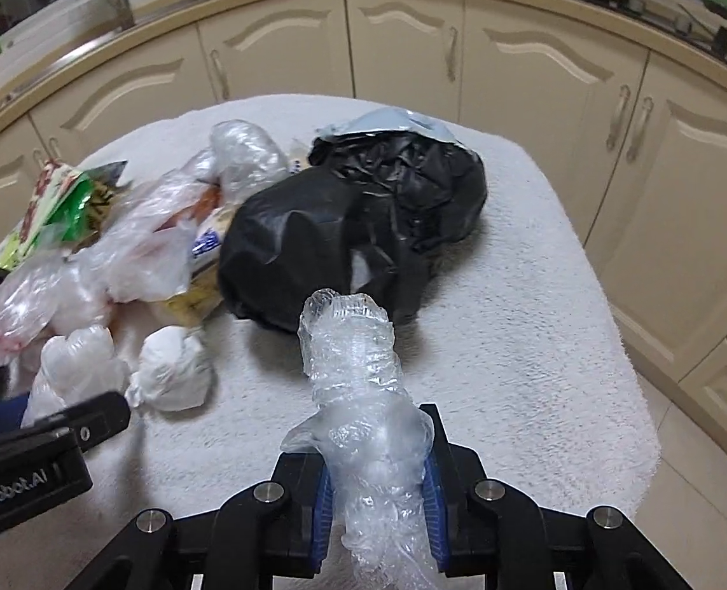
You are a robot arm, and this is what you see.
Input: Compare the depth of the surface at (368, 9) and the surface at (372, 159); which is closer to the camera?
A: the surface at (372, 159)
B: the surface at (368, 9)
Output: A
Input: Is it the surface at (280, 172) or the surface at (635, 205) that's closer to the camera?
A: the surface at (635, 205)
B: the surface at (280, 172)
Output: B
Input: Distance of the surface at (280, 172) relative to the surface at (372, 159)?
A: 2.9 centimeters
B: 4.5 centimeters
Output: B
